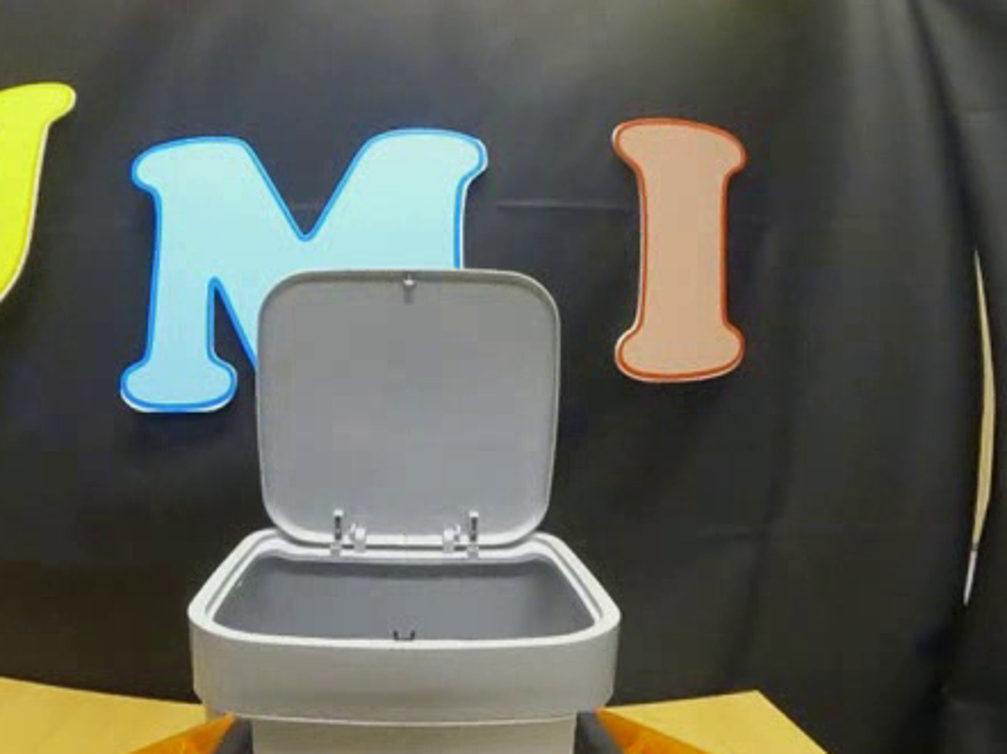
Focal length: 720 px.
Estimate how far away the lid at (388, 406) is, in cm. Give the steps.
Actual span ≈ 19.0 cm
Edges: (258, 406), (554, 406)
Span in pixels = 554 − 258 = 296 px
Depth = focal length × actual span ÷ span in pixels = 720 × 19.0 ÷ 296 = 46.2 cm
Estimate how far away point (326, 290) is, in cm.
43.6
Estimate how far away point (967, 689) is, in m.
0.572
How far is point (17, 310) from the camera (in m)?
0.641
